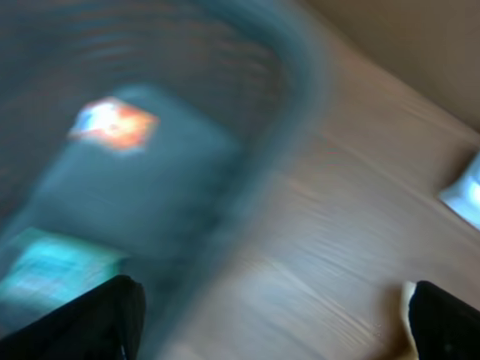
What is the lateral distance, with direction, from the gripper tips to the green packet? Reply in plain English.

Maybe 26 cm left.

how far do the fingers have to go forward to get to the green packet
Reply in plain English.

About 24 cm, forward only.

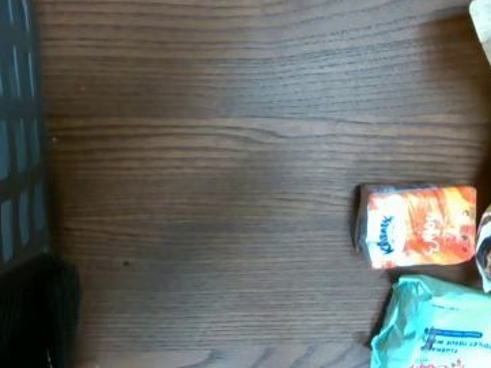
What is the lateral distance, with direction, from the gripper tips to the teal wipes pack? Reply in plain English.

Maybe 10 cm right.

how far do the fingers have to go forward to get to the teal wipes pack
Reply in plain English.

About 13 cm, forward only.

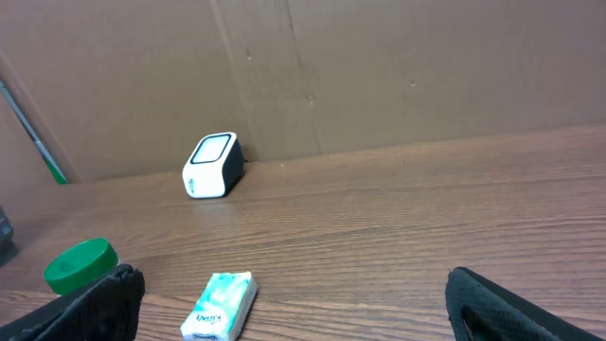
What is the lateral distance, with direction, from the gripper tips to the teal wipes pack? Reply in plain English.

Maybe 8 cm left.

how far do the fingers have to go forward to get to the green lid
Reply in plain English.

About 19 cm, forward only.

